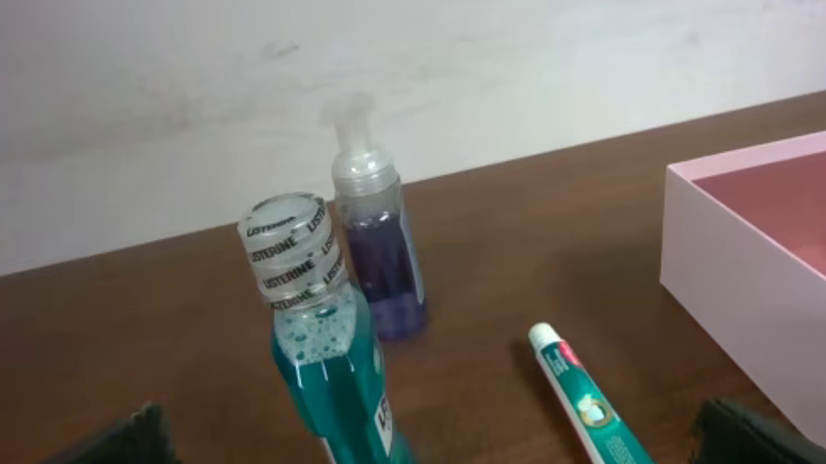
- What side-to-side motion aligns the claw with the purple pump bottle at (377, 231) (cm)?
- left: 4.1 centimetres
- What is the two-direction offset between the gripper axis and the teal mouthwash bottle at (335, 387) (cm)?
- left: 3.5 centimetres, then down: 5.4 centimetres
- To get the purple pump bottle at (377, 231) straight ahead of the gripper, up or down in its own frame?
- down
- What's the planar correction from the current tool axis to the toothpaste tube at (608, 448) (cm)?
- right: 8.3 centimetres, then down: 13.8 centimetres
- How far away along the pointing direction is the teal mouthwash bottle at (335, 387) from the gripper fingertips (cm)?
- 7.2 centimetres
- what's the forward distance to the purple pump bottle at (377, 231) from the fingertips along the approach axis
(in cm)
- 24.9 centimetres
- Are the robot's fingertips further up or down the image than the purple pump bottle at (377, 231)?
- down
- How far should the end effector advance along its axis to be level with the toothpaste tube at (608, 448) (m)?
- 0.124 metres
